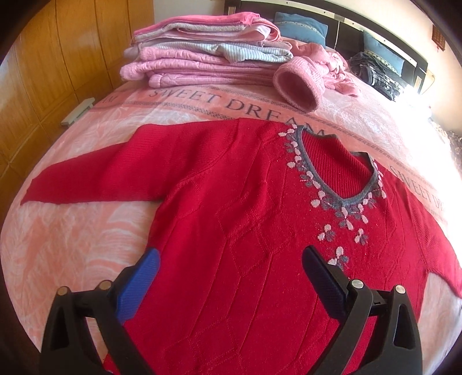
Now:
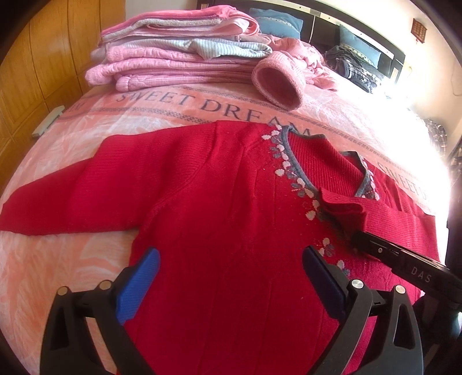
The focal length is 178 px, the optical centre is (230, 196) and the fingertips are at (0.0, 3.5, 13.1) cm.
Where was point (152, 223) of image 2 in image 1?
[175, 195]
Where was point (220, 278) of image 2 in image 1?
[227, 246]
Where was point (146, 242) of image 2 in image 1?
[168, 211]
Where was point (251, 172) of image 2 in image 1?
[265, 162]
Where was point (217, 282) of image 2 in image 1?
[224, 249]
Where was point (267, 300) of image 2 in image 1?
[266, 271]
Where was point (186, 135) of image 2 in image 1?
[211, 128]
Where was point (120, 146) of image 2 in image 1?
[153, 133]
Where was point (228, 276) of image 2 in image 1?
[234, 245]
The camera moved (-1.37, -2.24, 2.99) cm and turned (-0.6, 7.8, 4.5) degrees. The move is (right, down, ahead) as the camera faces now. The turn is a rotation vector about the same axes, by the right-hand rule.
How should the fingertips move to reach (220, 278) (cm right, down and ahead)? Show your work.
Match in image 1: (227, 246)
Lens distortion: too large to triangulate
Depth ≈ 14.1 cm
Right of the camera ≈ -0.8 cm
Down from the camera ≈ 7.1 cm
Offset = (right, down, depth) - fingertips = (-0.8, 7.1, 14.1) - (0.0, 3.5, 13.1) = (-0.8, 3.6, 1.0) cm
Between the fingers? no
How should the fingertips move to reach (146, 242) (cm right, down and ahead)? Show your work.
Match in image 1: (168, 211)
Lens distortion: too large to triangulate
Depth ≈ 14.3 cm
Right of the camera ≈ -7.5 cm
Down from the camera ≈ 4.2 cm
Offset = (right, down, depth) - fingertips = (-7.5, 4.2, 14.3) - (0.0, 3.5, 13.1) = (-7.5, 0.7, 1.2) cm
Between the fingers? no
